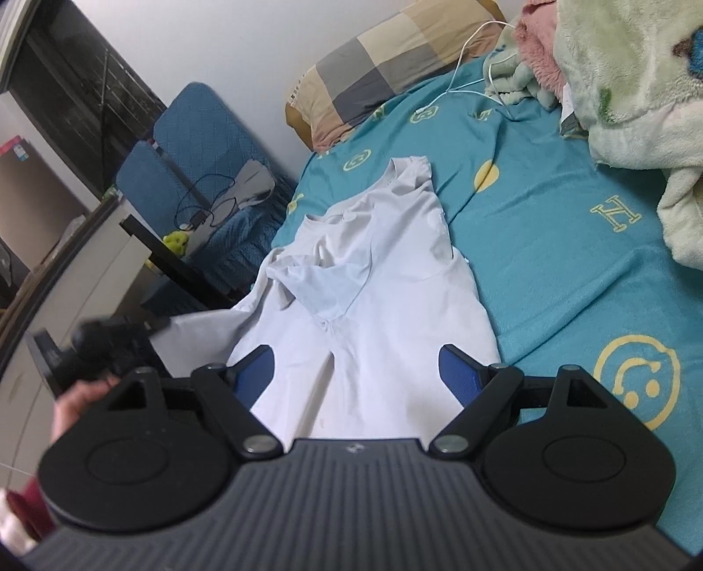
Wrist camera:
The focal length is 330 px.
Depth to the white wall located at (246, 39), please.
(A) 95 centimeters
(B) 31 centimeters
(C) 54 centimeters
(A) 95 centimeters
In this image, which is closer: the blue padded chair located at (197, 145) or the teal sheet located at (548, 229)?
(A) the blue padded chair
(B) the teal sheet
(B) the teal sheet
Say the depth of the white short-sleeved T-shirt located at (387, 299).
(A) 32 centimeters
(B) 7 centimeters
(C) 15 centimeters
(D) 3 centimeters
(A) 32 centimeters
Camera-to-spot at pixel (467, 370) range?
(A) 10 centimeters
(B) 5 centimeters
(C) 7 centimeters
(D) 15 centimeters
(A) 10 centimeters
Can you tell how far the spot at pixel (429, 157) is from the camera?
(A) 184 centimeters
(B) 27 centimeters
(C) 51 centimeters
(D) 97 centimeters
(C) 51 centimeters
